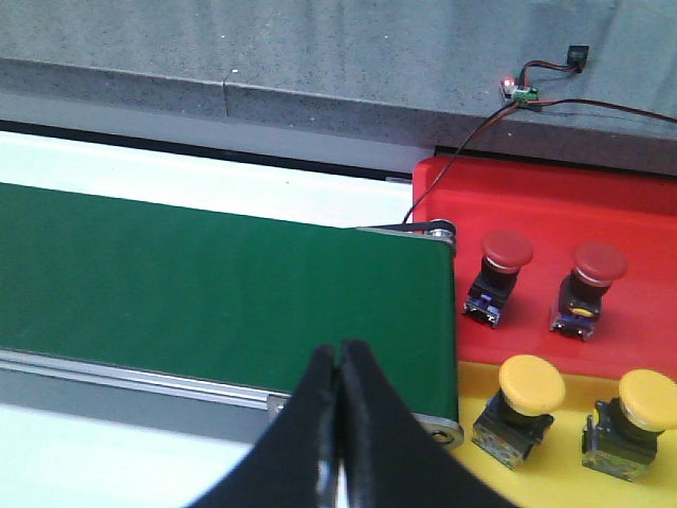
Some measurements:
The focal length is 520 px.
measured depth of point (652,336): 43cm.
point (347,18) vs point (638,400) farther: Point (347,18).
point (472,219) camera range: 53cm.
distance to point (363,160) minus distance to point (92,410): 21cm.
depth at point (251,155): 59cm.
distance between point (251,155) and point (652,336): 43cm.
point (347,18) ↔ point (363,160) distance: 21cm.
